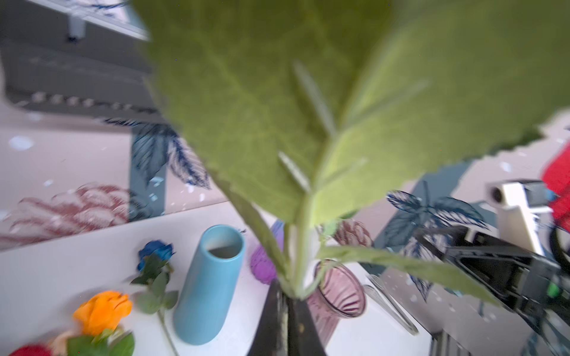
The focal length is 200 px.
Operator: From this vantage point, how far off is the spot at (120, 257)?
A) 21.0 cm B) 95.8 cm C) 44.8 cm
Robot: C) 44.8 cm
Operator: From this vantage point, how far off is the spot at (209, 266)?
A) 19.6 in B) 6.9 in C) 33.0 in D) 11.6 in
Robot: D) 11.6 in
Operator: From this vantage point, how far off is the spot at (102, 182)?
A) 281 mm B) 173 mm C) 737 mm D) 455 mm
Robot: D) 455 mm
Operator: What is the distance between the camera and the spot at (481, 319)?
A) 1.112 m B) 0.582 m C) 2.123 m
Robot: B) 0.582 m
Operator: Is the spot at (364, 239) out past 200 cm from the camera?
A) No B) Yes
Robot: A) No
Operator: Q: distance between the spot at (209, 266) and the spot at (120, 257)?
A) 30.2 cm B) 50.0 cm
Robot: A) 30.2 cm
